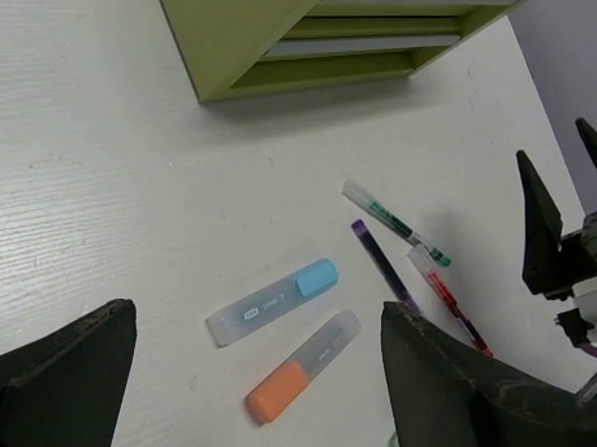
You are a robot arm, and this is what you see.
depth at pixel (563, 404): 75 millimetres
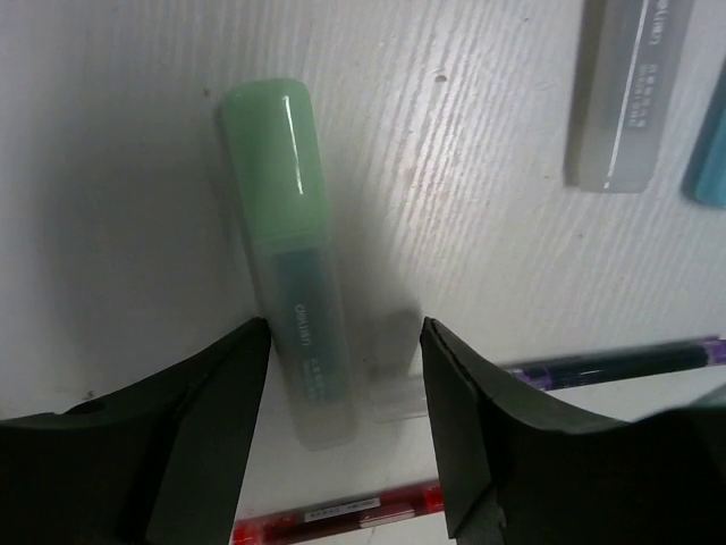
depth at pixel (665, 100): 130 millimetres
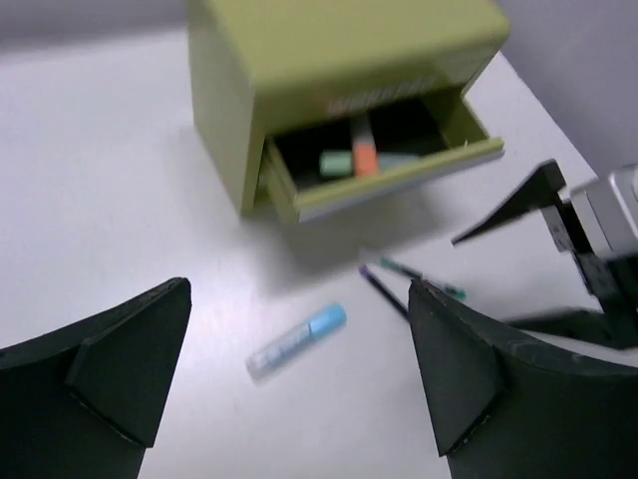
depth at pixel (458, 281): 491 millimetres
